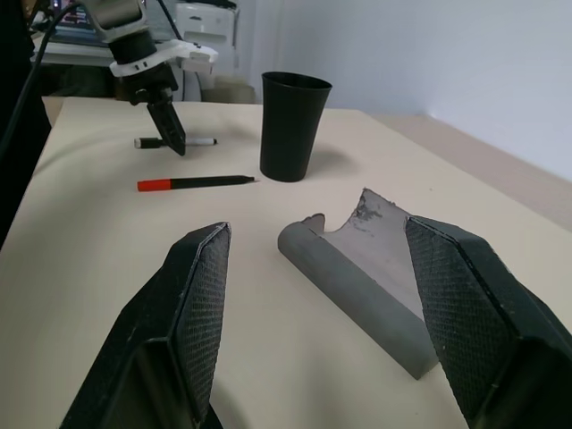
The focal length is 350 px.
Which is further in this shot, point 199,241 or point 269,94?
point 269,94

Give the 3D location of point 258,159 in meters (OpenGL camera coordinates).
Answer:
(-0.032, 0.075, -0.487)

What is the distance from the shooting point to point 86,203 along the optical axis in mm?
348

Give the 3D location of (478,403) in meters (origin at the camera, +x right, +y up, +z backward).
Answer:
(0.036, -0.035, -0.065)

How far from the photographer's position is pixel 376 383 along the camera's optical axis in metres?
0.22

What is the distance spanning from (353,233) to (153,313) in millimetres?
308

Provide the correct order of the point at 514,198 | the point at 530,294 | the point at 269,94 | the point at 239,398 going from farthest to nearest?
the point at 514,198 → the point at 269,94 → the point at 239,398 → the point at 530,294

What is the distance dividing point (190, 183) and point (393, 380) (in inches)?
11.14

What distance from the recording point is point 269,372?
21.8 cm

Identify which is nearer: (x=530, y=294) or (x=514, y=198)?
(x=530, y=294)

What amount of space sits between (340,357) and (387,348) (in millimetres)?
34

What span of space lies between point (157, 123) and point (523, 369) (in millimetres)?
442

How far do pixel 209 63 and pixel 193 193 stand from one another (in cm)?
17.2

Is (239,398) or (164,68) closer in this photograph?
(239,398)

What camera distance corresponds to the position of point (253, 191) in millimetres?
413

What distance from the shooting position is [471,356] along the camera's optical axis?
0.219 feet

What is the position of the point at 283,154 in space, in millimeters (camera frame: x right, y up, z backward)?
(2, 71, -421)

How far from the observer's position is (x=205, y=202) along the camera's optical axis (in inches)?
14.88

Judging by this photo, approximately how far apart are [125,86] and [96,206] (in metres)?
0.16

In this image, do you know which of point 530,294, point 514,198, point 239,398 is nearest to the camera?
point 530,294

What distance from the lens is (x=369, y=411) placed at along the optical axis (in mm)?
204

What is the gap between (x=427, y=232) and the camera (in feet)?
0.28

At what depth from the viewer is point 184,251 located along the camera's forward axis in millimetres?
76
